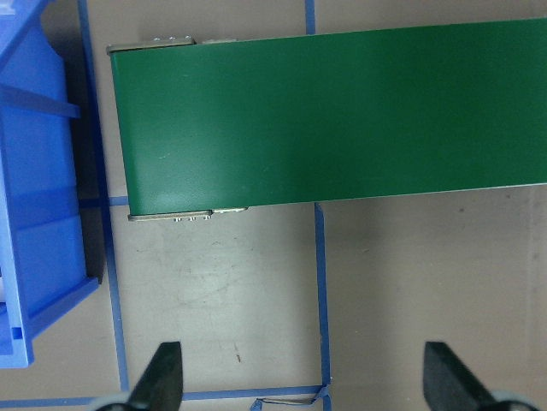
camera-to-spot at pixel <213, 322> distance: 46.0 cm
measured depth of the spot at pixel <385, 58>: 36.2 cm
depth at the spot at pixel <326, 101>: 36.6 cm
the spot at pixel <41, 62> or the spot at pixel <494, 303> in front: the spot at pixel <41, 62>
the spot at pixel <7, 257> camera depth: 31.2 cm
the spot at pixel <213, 322> → the spot at pixel <326, 101> length: 27.8 cm
the spot at pixel <292, 282> z distance from camera: 45.4 cm
